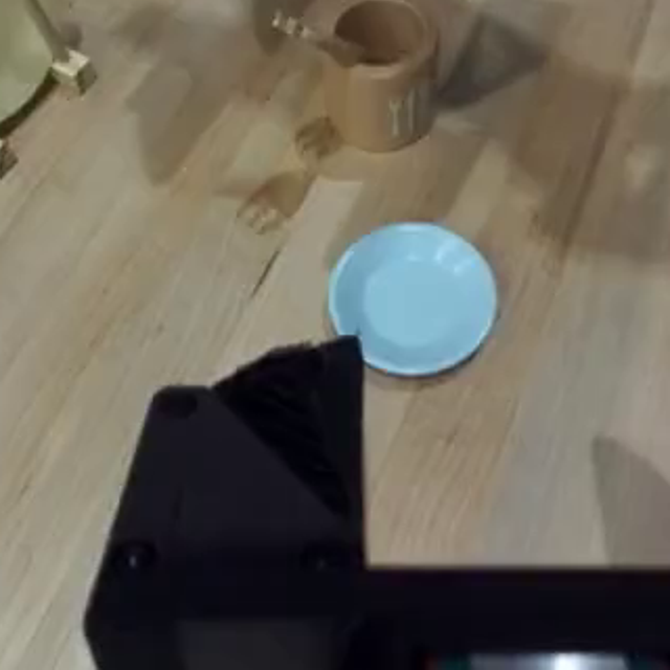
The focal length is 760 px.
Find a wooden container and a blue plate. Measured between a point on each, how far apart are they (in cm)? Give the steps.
Wooden container: pixel (377, 91), depth ≈ 36.8 cm
Blue plate: pixel (409, 283), depth ≈ 36.8 cm
Gap across the image ≈ 9.4 cm
Depth gap = 36.8 - 36.8 = 0.0 cm
Distance = √(gap across the image² + depth gap²) = √(9.4² + 0.0²) = 9.4 cm
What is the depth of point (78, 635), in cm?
30.6
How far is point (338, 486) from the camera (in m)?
0.12
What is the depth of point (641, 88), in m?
0.42
